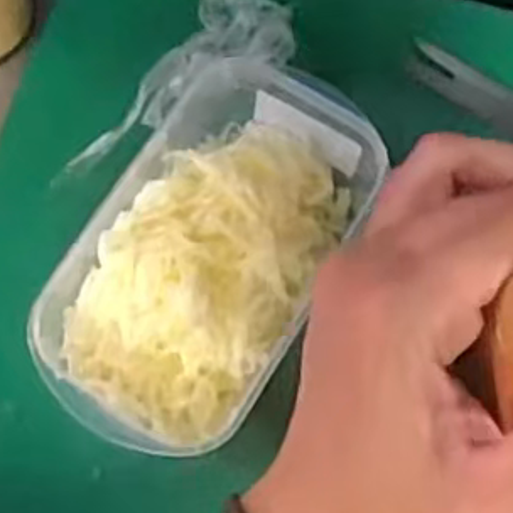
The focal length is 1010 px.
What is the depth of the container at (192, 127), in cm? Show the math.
Edge pixels: (321, 82), (88, 431)
Actual size ≈ 17.4 cm
Apparent size = √((321 - 88)² + (431 - 82)²) = 420 px
Distance from the camera = focal length · actual size / apparent size = 1010 · 17.4 / 420 = 41.8 cm
